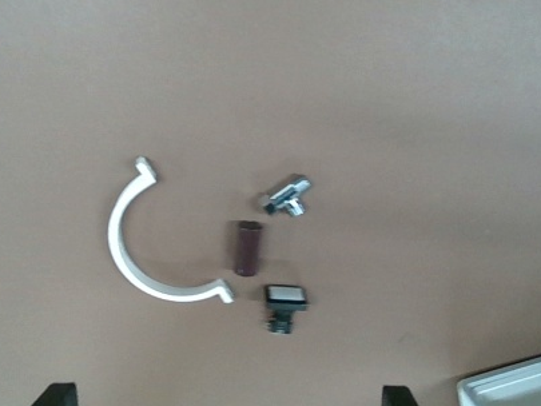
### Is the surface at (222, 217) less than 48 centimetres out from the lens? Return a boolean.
False

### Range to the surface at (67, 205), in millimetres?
586 millimetres.

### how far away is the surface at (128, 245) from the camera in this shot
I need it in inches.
24.0 inches.

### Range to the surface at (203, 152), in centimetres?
58.5 centimetres.

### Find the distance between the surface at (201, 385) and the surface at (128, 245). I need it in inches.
8.6 inches.

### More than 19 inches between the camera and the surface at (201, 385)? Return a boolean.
True

